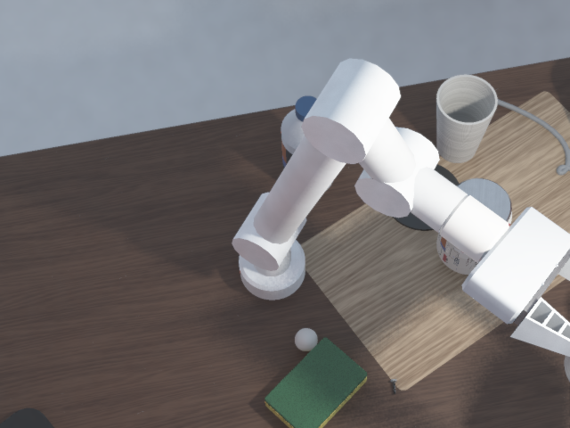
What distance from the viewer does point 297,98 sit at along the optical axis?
2404 mm

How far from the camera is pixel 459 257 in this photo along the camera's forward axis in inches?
49.05

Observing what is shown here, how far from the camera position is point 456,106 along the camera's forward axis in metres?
1.34

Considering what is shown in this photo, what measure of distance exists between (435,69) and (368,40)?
0.18 m

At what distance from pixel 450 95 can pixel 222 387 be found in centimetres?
46.7

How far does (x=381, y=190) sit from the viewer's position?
1020 mm

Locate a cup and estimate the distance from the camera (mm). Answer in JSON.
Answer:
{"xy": [463, 107], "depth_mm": 1343}

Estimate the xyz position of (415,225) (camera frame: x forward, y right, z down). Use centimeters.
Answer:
(131.6, 16.7, 1.4)

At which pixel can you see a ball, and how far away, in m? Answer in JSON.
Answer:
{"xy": [305, 340], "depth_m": 1.222}

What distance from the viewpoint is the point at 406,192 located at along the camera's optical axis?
1010 millimetres

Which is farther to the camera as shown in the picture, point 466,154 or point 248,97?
point 248,97

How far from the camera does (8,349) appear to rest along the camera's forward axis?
49.40 inches

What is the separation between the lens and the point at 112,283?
129.4cm

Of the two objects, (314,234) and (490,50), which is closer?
(314,234)

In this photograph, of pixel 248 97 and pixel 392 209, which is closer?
pixel 392 209

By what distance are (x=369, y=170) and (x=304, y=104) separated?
0.26m

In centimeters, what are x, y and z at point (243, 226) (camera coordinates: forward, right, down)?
(118.2, -4.8, 1.5)

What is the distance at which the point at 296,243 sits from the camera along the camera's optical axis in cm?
127.3

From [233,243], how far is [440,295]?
272 mm
